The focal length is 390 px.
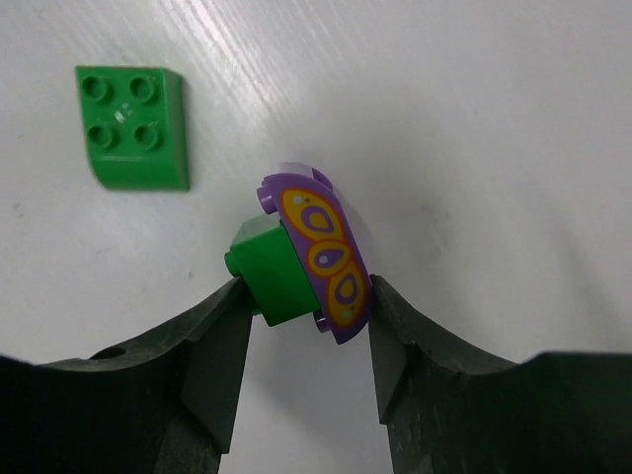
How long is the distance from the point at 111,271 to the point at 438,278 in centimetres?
14.9

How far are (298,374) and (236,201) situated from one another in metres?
0.090

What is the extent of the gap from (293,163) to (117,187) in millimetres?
71

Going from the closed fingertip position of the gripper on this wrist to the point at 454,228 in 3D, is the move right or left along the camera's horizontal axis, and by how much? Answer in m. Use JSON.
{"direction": "right", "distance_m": 0.065}

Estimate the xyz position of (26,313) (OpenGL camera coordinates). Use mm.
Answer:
(-137, -36, -175)

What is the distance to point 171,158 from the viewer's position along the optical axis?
0.144m

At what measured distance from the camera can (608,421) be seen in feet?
0.100

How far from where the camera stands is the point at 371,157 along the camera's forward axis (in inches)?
6.50

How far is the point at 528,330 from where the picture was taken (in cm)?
19.1

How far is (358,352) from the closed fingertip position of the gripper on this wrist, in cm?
6.0

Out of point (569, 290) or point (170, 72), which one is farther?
point (569, 290)

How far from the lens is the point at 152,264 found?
0.565ft

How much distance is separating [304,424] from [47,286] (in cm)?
13.9

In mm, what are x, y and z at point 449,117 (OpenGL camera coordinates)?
(53, 49, -162)

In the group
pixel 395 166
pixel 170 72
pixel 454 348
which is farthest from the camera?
pixel 395 166

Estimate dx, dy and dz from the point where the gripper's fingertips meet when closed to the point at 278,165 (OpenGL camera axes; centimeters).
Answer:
(-1.2, 4.6, -0.5)

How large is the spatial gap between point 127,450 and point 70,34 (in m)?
0.155

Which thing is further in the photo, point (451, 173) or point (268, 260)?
point (451, 173)

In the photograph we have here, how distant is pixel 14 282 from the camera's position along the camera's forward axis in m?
0.171

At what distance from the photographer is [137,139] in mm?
139

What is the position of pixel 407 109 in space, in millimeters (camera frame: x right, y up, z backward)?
(34, 52, -161)

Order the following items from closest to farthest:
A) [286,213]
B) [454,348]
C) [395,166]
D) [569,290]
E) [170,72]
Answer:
[454,348]
[286,213]
[170,72]
[395,166]
[569,290]

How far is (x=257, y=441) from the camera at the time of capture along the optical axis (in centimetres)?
20.0

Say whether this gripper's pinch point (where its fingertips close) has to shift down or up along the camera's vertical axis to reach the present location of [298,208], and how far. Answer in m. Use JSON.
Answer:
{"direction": "up", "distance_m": 0.027}

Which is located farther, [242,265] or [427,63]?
[427,63]

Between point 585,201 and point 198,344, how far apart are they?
17.7cm

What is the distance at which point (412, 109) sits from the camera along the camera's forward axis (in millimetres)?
161
